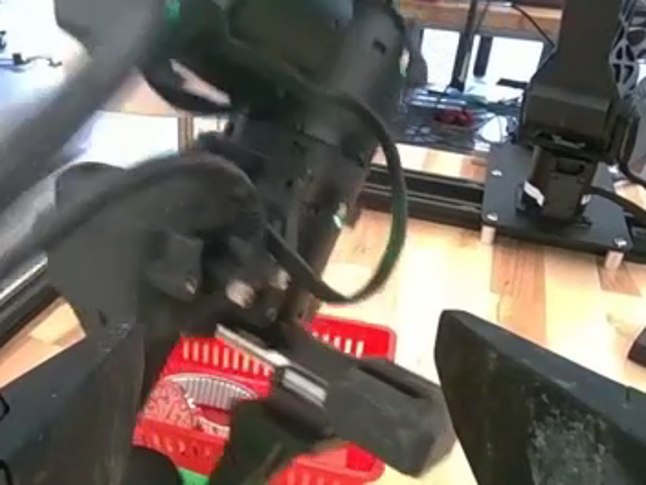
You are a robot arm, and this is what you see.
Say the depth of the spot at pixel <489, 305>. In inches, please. About 19 in.
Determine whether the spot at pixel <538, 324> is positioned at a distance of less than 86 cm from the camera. yes
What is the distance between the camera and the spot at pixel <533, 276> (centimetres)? The spot at pixel <533, 276> sits about 54 cm away.
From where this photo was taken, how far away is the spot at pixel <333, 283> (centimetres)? The depth is 50 cm.
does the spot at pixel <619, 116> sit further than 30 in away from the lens no
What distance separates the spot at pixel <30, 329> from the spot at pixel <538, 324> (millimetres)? I get 383 mm.
